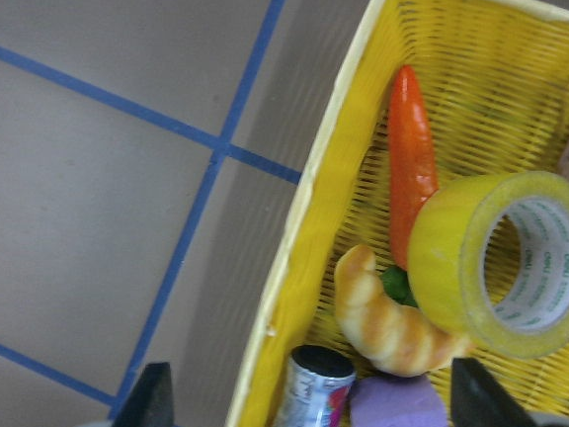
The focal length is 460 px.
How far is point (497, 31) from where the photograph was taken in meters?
0.29

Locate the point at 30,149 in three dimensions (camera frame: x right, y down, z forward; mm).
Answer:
(-207, -52, 369)

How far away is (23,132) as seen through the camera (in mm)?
367

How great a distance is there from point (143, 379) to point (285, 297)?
0.584 feet

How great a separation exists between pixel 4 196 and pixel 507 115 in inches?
15.66

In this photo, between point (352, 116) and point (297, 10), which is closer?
point (352, 116)

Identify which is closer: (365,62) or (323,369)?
(365,62)

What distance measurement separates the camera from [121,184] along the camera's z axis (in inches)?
14.43

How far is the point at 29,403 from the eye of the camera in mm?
405

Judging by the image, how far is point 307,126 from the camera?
0.35 metres

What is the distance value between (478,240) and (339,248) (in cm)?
11.3

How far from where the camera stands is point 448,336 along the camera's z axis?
319 millimetres

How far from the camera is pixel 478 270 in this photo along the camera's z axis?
0.860 ft

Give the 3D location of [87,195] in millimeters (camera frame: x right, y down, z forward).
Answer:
(-160, -15, 371)

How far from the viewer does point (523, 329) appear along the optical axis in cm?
28.4

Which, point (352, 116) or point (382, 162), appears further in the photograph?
point (382, 162)

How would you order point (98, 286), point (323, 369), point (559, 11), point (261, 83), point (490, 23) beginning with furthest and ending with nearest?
1. point (98, 286)
2. point (261, 83)
3. point (323, 369)
4. point (490, 23)
5. point (559, 11)

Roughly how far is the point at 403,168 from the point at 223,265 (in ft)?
0.52

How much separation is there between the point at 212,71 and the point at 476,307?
0.24m

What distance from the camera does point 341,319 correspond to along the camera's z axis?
1.074ft

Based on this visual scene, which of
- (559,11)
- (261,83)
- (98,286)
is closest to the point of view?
(559,11)

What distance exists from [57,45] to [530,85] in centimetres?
35.3

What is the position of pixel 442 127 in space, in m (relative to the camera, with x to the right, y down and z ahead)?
(0.113, -0.062, 0.330)
